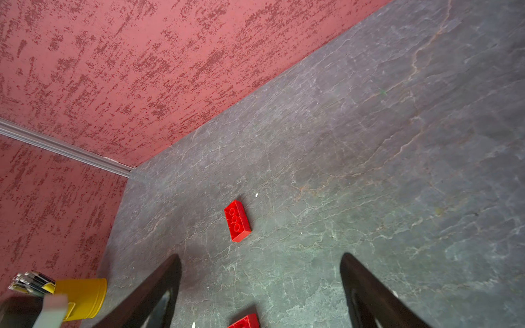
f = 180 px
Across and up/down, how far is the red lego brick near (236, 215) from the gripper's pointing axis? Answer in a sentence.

The alignment correction needed for the red lego brick near (236, 215) in the gripper's own frame is 46 mm left and 154 mm down.

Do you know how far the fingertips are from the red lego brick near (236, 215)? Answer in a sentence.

The red lego brick near (236, 215) sits 260 mm from the gripper's fingertips.

